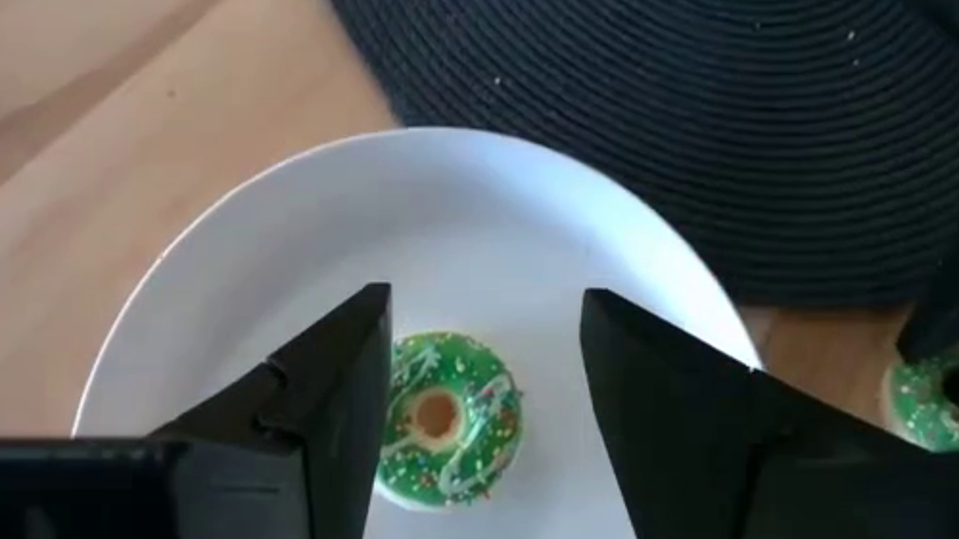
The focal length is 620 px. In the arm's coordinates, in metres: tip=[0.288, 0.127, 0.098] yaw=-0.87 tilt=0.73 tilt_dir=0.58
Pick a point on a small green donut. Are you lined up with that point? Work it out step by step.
Small green donut: at (444, 417)
Going straight down, the gripper lands at: (453, 372)
Error right in the picture ≈ -0.003 m
Error up in the picture ≈ -0.012 m
Picture right, in the arm's axes = (cos(yaw), sin(yaw)) = (cos(-0.87), sin(-0.87)) = (0.645, -0.764)
Picture up, in the arm's axes = (-sin(yaw), cos(yaw)) = (0.764, 0.645)
Move = error right · picture right + error up · picture up = -0.003 · (0.645, -0.764) + (-0.012) · (0.764, 0.645) = (-0.011, -0.005) m
Goal = tip + move = (0.288, 0.127) + (-0.011, -0.005) = (0.277, 0.122) m
Distance to move = √((-0.011)² + (-0.005)²) = 0.012 m
Lined up (within 0.02 m)? 0.012 < 0.02, so yes
